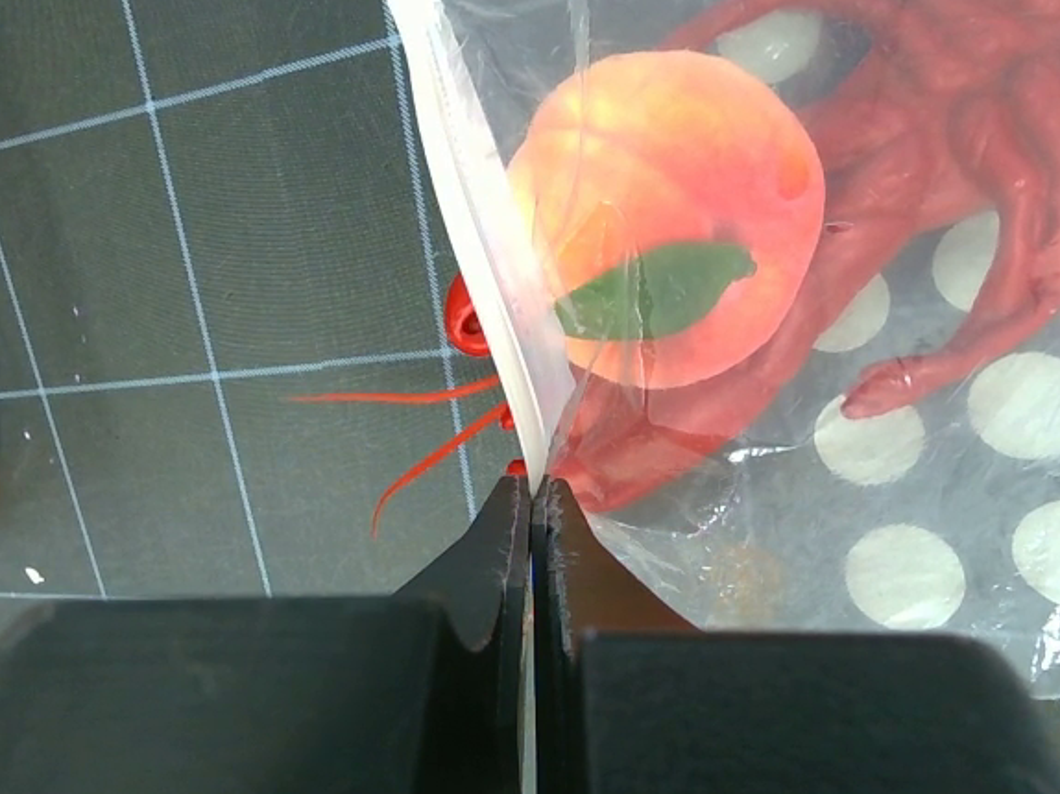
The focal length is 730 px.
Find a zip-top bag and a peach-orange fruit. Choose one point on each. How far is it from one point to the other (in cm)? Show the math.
Zip-top bag: pixel (911, 501), depth ≈ 23.3 cm
Peach-orange fruit: pixel (662, 216), depth ≈ 21.2 cm
Difference in the image plane ≈ 12.1 cm
Depth difference = 23.3 - 21.2 = 2.1 cm
Distance = √(difference in the image plane² + depth difference²) = √(12.1² + 2.1²) = 12.3 cm
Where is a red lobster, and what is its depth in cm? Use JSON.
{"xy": [959, 130], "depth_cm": 20.1}
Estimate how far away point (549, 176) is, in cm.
21.3
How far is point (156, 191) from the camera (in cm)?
28.9
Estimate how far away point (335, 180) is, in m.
0.263
